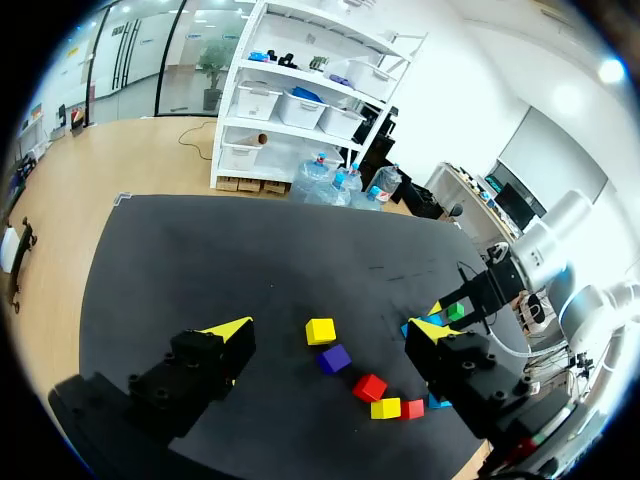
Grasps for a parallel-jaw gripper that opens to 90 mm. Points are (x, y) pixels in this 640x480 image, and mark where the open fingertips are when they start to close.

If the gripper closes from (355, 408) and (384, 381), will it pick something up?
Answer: Yes

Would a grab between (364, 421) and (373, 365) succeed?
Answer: Yes

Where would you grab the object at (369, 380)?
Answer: [[372, 371], [377, 426]]

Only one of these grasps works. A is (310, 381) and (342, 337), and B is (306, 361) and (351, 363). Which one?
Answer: B

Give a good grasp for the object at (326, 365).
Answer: [[307, 374], [349, 346]]

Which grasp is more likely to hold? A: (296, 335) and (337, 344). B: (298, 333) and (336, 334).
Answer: B

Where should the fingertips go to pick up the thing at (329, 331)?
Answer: [[291, 329], [341, 333]]

